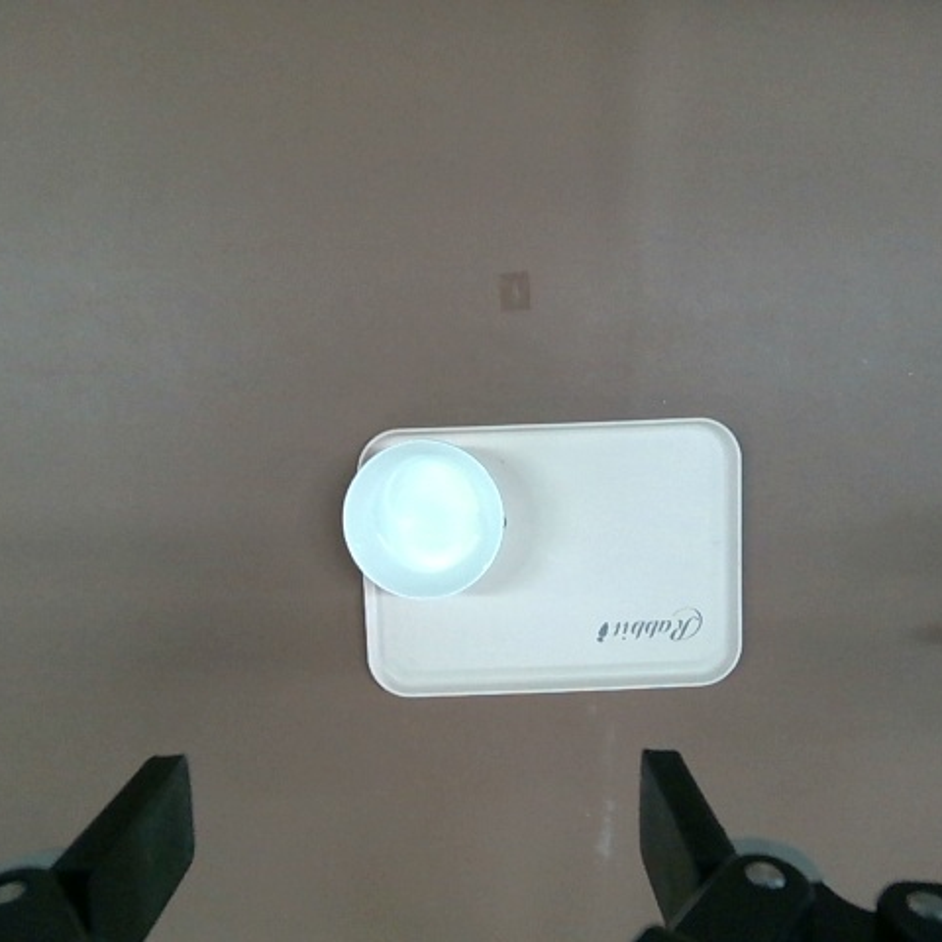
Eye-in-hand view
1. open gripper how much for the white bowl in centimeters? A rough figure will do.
~12 cm
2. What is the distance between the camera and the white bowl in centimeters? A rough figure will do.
~60 cm
